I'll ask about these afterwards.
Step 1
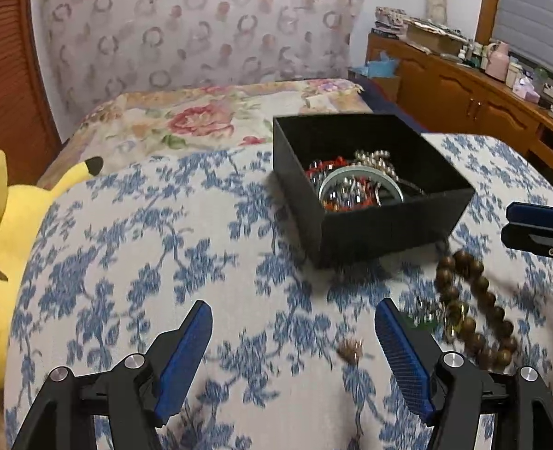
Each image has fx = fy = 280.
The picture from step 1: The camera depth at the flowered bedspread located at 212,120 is 99.5cm.
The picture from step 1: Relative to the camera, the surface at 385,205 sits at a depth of 15.8cm.
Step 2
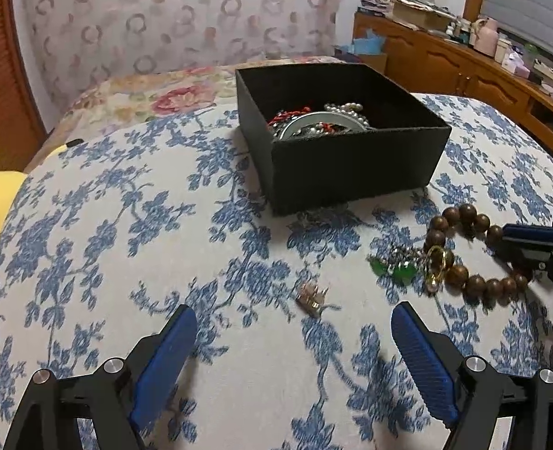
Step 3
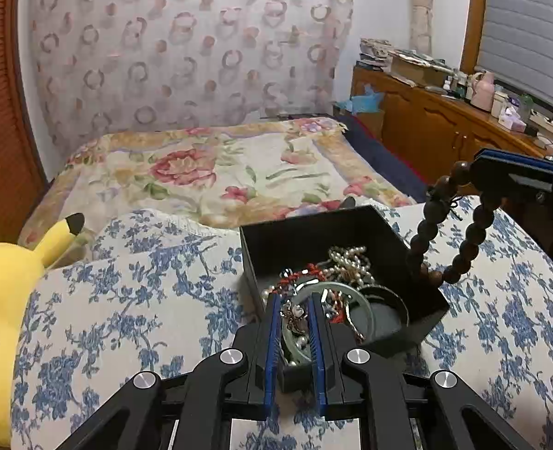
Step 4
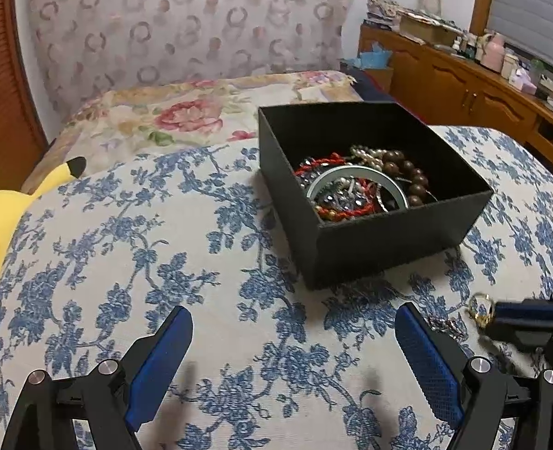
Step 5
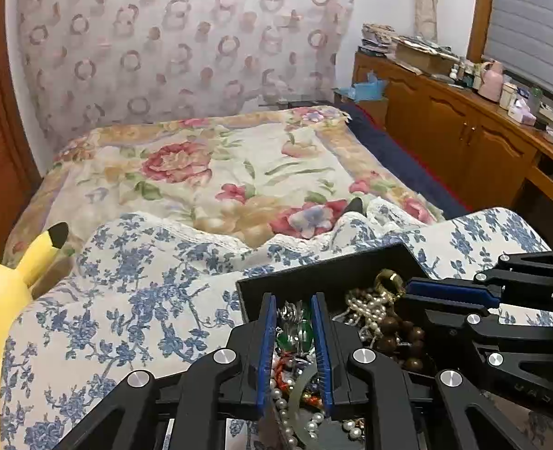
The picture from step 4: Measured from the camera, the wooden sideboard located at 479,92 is 104.7cm away.
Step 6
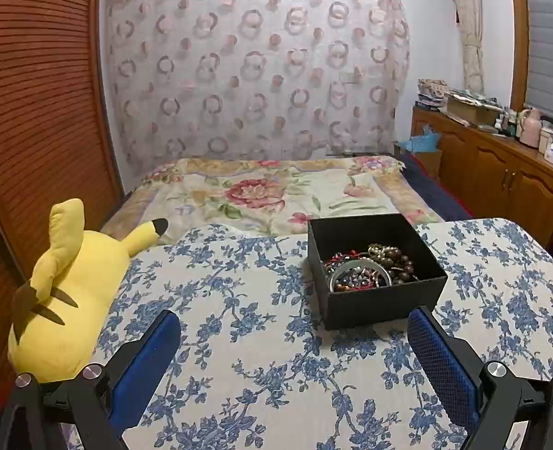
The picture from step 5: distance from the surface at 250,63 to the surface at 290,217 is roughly 149.6cm
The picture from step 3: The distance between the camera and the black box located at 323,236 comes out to 26.2cm.
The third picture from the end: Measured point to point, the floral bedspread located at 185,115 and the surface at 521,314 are 107.2cm apart.
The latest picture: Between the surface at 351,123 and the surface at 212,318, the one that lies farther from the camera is the surface at 351,123.
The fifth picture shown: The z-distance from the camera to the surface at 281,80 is 183.6cm.
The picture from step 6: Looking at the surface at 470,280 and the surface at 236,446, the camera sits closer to the surface at 236,446.
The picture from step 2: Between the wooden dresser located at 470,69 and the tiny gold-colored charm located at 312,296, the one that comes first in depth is the tiny gold-colored charm.
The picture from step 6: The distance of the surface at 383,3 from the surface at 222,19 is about 120.8cm.
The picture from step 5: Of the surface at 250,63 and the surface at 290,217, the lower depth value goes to the surface at 290,217.
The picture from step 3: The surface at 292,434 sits 15.5cm from the camera.
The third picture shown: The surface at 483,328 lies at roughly 20.9cm from the camera.
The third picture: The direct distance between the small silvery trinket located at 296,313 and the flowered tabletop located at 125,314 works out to 15.6cm.
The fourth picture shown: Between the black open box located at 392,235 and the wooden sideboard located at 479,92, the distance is 148.5cm.
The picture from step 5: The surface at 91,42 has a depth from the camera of 121.1cm.
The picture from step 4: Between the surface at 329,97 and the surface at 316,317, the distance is 110.0cm.
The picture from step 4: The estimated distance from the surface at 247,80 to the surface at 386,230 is 127.9cm.
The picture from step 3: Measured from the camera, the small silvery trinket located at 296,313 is 20.7cm away.
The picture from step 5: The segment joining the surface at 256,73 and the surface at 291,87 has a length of 28.0cm.
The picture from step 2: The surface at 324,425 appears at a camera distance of 10.1cm.
